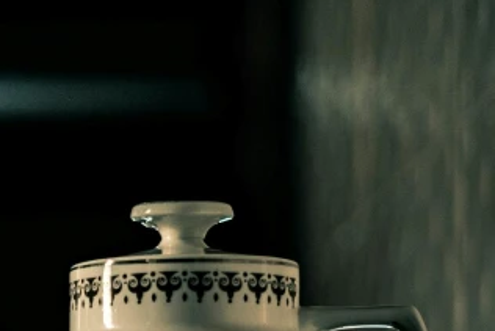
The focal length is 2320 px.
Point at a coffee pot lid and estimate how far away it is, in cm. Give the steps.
Position in the image: (184, 236)
Endpoints: (74, 265), (295, 262)
Span in the image = sqrt((295 - 74)^2 + (265 - 262)^2) = 221 px
Real span: about 8.9 cm
Depth = focal length * real span / span in the image = 2320 * 8.9 / 221 = 93.4 cm
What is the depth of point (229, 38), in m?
1.414
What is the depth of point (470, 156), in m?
1.100
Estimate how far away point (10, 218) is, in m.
1.415
